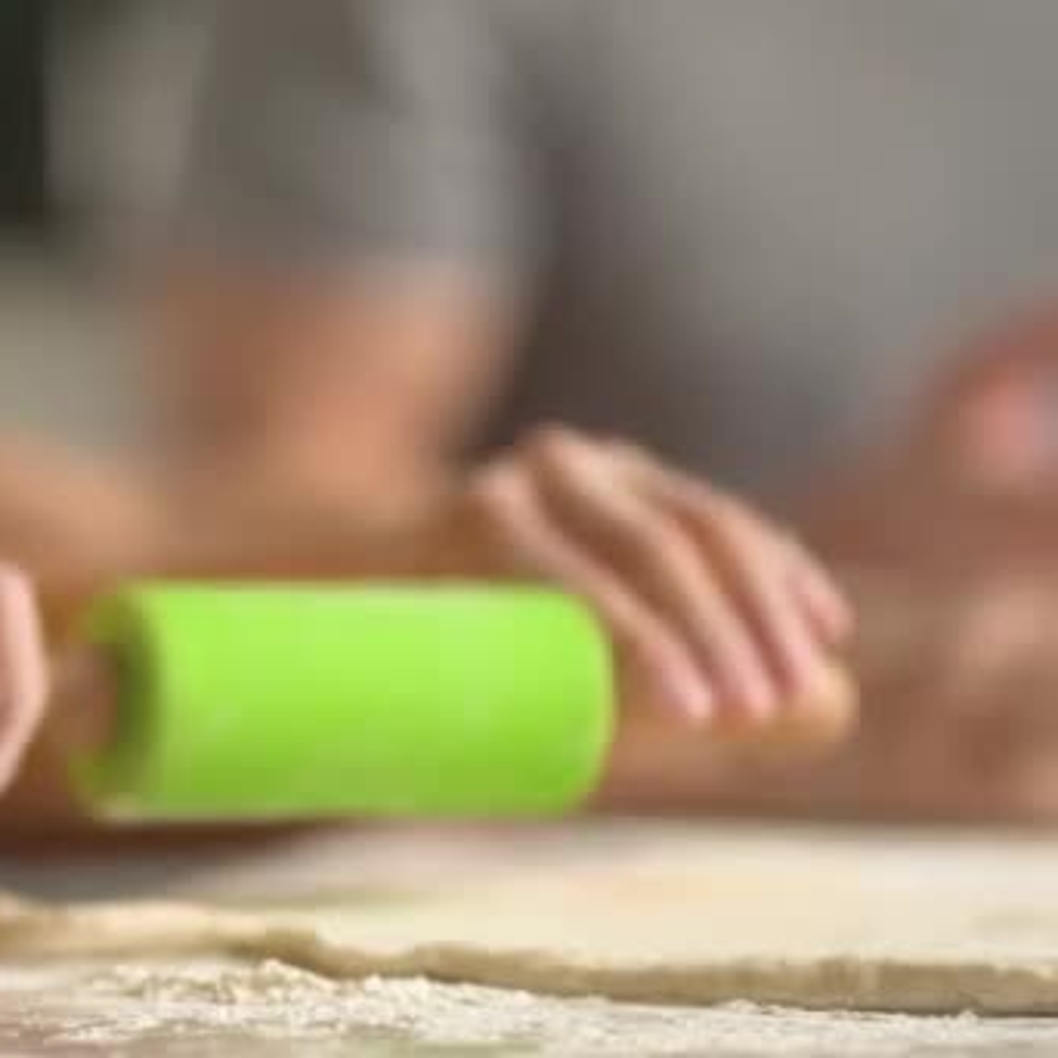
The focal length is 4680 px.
Quick one: depth of point 416,666 in centimeters? Format: JSON
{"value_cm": 98.5}
Quick one: depth of the green rolling pin seen at 348,703 in centimeters? Format: JSON
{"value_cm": 97.6}
Quick one: depth of point 564,778 in centimeters? Format: JSON
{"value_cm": 101.7}
Quick one: depth of point 706,700 in centimeters? Format: JSON
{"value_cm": 104.7}
Quick one: depth of point 929,651 in centimeters? Format: JSON
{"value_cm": 118.9}
